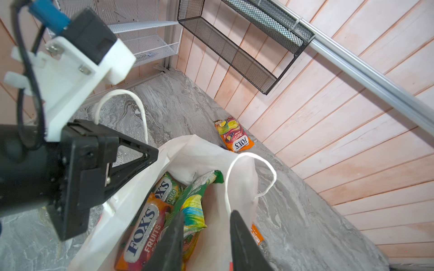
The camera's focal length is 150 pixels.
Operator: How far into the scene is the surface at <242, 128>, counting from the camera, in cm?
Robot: That's 61.8cm.
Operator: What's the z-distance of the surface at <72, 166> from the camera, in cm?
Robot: I'd say 9.1cm.
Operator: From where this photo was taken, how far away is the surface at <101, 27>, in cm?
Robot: About 11.5cm from the camera.
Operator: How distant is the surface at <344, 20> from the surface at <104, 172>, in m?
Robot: My estimate is 0.543m.
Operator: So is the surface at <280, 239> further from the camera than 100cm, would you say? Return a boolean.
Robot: False
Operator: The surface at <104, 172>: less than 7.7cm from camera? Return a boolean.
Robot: False
